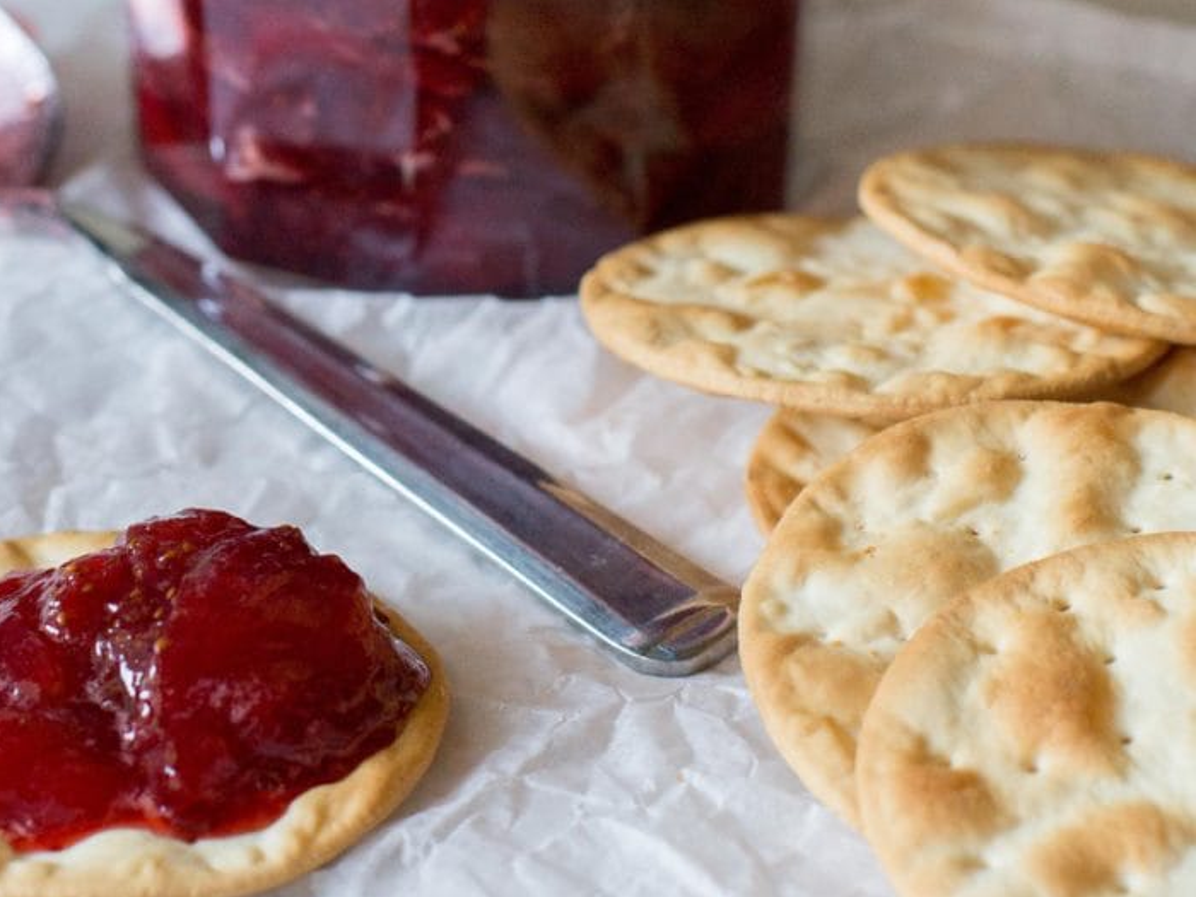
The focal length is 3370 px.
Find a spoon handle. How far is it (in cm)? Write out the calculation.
Position in the image: (443, 462)
Opposite edges: (58, 204), (726, 651)
Size in the image = √((726 - 58)² + (651 - 204)²) = 804 px
True size ≈ 7.8 cm
Distance from the camera = focal length × true size / size in the image = 3370 × 7.8 / 804 = 32.7 cm
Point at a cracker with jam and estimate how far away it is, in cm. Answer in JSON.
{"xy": [113, 715], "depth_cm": 29.5}
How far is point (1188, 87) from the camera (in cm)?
40.6
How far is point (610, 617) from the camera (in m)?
0.310
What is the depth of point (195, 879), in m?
0.282
